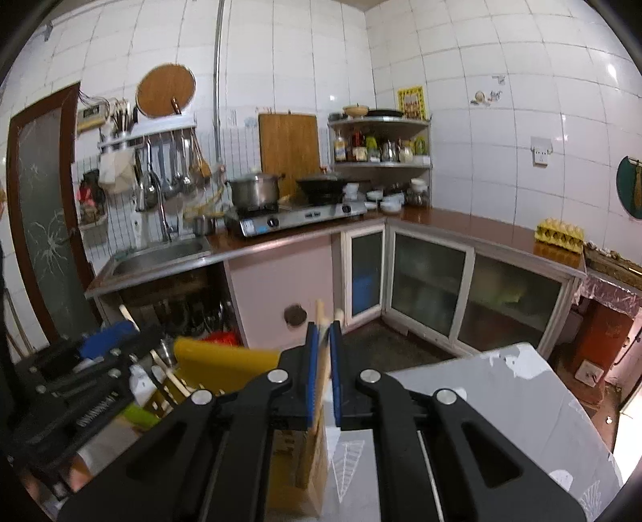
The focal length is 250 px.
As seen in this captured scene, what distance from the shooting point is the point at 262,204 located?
114.1 centimetres

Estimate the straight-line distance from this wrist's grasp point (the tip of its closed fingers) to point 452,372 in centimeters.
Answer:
29.6

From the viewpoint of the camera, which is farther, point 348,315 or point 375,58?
point 375,58

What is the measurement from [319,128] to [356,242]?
3.054 ft

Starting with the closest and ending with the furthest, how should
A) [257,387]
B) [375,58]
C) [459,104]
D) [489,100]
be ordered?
[257,387]
[489,100]
[459,104]
[375,58]

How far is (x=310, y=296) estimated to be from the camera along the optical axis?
1.30m

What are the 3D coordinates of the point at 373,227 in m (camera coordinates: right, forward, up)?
(0.284, 1.342, 0.199)

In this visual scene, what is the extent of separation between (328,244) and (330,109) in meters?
1.11

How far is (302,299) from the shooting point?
4.202ft

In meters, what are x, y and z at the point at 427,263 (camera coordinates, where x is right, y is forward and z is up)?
(0.566, 1.240, 0.004)

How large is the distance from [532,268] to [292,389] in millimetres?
1073

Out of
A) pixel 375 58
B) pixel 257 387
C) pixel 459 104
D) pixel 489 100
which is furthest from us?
pixel 375 58

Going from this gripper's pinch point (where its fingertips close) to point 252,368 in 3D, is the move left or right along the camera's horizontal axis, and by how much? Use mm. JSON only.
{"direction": "left", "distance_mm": 52}

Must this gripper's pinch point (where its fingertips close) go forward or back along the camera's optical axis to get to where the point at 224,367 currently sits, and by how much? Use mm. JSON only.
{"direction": "forward", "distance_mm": 39}

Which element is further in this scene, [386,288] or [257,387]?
[386,288]

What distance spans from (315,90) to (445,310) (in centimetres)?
170.2

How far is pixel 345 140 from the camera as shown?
65.63 inches

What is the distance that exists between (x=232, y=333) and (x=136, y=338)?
1.11m

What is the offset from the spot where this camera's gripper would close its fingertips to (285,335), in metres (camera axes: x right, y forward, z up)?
(-0.197, 1.154, -0.348)

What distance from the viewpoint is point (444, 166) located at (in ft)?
4.95

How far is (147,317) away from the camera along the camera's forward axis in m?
1.24

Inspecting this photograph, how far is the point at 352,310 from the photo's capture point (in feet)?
4.76

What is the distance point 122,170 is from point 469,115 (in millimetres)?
2068

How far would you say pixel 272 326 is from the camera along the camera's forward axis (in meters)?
1.21

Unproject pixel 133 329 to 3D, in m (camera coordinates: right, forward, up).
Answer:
(-0.160, 0.160, -0.056)

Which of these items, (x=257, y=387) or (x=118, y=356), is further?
(x=118, y=356)

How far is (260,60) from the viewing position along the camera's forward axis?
119.5 cm
